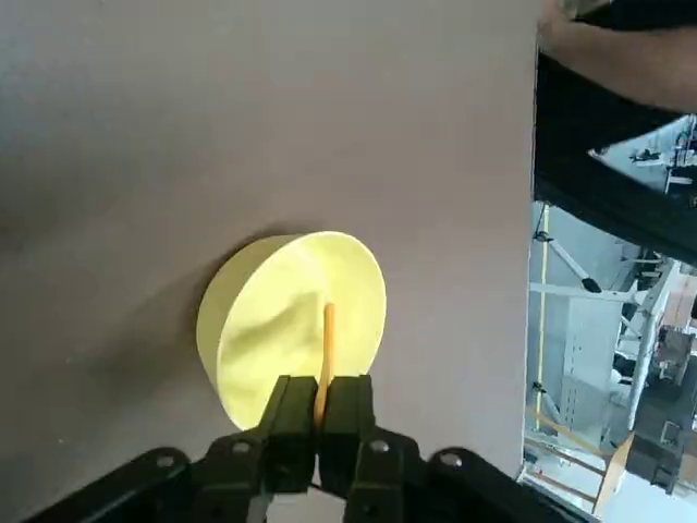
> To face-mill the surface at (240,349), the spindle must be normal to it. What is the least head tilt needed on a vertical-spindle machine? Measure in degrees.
approximately 19 deg
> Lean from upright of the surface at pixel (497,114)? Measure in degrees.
approximately 90 deg
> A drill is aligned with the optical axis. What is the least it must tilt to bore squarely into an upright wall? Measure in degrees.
approximately 42 deg
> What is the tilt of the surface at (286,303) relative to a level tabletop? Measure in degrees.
approximately 2 deg
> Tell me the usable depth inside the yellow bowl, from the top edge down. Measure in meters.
approximately 0.042 meters
